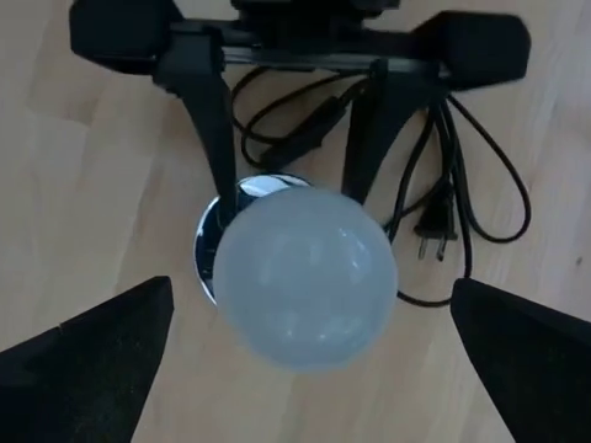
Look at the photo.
**If the bulb at (304, 265) were exchanged with the plug at (434, 228), would the bulb at (304, 265) have to travel leftward in the camera's view?**
no

**Assuming the plug at (434, 228) and the bulb at (304, 265) were identical in real size, which would cover more pixels, the plug at (434, 228) or the bulb at (304, 265)?**
the bulb

**If the camera were focused on the bulb at (304, 265), would switching to the plug at (434, 228) mean focusing nearer?**
no

**Horizontally in the camera view, the space between the bulb at (304, 265) and the plug at (434, 228) lies on which side of the bulb at (304, 265), left or right?**
right

